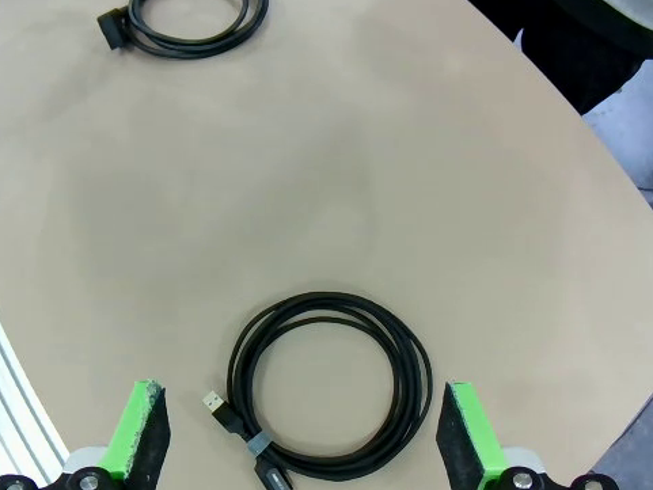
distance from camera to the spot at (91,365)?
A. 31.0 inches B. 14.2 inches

B

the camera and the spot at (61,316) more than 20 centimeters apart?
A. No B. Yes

B

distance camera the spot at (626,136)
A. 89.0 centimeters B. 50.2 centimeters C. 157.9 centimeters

C

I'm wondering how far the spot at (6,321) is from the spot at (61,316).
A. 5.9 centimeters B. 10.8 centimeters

A

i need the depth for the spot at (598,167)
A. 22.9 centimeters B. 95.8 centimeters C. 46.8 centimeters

C

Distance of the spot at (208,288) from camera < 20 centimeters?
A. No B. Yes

A

